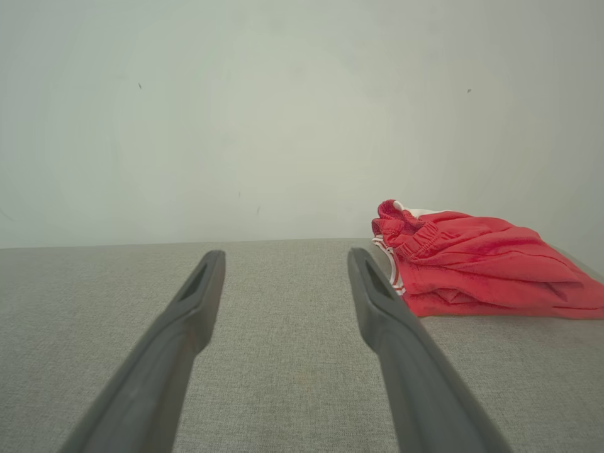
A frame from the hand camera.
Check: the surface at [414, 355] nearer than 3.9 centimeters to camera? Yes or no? no
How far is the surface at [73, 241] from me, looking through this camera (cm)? I'd estimate 69.0 centimeters.
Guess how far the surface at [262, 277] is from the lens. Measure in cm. It's 37.3 centimeters away.
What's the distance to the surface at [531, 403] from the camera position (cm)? 20.8 centimeters or so.
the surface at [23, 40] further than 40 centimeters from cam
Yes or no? yes
